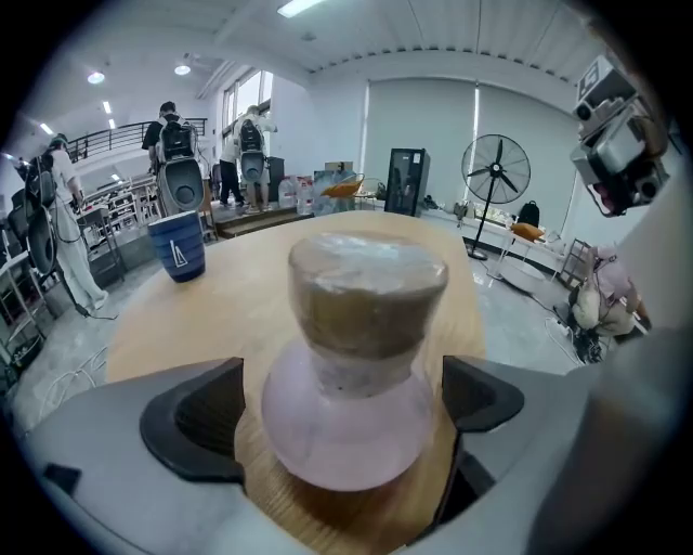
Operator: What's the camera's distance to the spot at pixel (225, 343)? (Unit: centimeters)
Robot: The depth is 12.0 centimeters.
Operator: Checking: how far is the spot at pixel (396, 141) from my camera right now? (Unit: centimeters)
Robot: 219.3 centimeters from the camera.
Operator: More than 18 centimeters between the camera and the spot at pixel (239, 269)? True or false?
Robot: True.
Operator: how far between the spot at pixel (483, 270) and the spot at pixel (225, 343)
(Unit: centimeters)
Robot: approx 204.4 centimeters
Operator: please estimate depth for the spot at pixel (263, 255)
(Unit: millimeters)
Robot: The camera is 281 millimeters from the spot at pixel (263, 255).
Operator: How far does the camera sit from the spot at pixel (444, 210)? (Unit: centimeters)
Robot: Maybe 224.6 centimeters.
